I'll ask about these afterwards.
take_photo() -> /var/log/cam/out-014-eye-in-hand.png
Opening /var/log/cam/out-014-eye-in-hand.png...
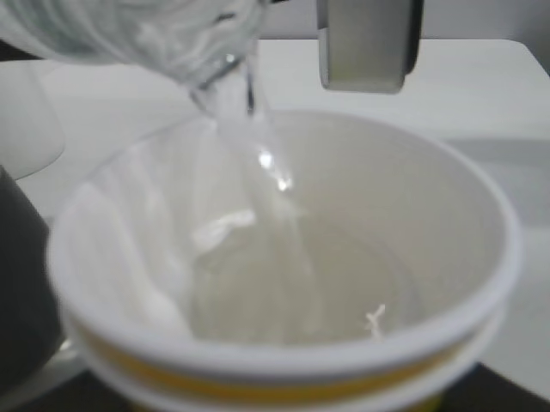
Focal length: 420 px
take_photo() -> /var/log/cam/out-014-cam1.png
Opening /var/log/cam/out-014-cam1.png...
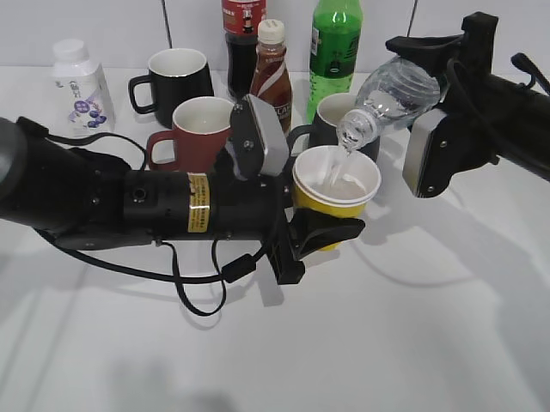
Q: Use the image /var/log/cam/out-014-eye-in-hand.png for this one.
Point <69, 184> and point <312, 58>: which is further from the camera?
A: point <312, 58>
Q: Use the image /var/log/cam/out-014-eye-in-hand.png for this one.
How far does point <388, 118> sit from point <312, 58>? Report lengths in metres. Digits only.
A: 0.17
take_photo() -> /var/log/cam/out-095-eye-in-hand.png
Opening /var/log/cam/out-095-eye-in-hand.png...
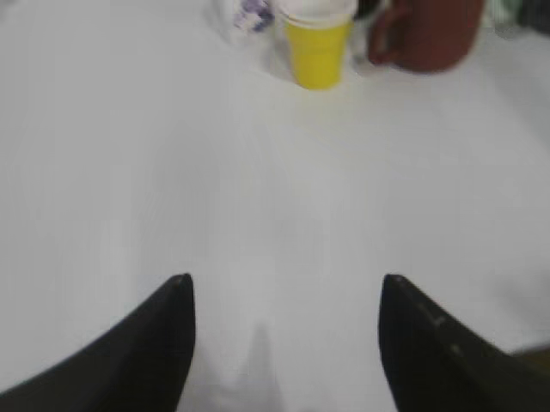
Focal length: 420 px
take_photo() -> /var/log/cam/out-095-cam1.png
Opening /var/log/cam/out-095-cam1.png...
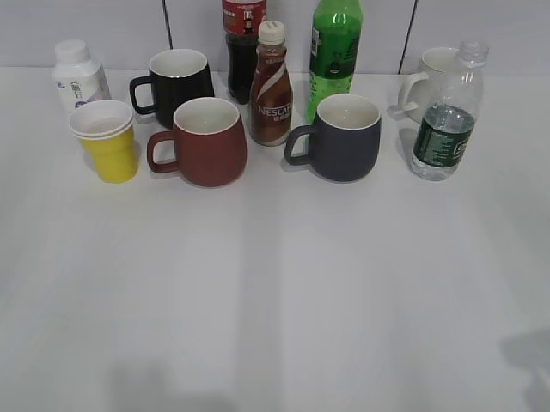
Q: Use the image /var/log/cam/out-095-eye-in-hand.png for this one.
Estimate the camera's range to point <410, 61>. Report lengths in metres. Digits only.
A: 0.43
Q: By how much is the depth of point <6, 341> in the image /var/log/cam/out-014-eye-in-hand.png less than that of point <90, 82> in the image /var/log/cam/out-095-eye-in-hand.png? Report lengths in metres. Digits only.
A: 0.30
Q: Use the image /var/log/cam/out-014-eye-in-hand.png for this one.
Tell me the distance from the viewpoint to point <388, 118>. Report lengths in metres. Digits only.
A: 0.36
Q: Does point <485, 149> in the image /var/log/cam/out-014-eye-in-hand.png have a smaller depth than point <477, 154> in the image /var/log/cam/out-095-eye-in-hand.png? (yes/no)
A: yes
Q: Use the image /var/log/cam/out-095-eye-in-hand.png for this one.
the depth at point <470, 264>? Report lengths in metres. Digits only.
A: 0.30
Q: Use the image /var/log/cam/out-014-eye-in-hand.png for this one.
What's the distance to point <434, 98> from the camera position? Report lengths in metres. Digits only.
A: 0.39
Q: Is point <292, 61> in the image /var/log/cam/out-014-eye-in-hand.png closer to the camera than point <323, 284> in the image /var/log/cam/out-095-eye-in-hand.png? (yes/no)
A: no
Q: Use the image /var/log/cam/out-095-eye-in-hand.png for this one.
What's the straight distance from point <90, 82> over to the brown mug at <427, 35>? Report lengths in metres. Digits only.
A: 0.35
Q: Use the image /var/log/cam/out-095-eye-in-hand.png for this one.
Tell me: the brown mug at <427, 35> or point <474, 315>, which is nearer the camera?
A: point <474, 315>
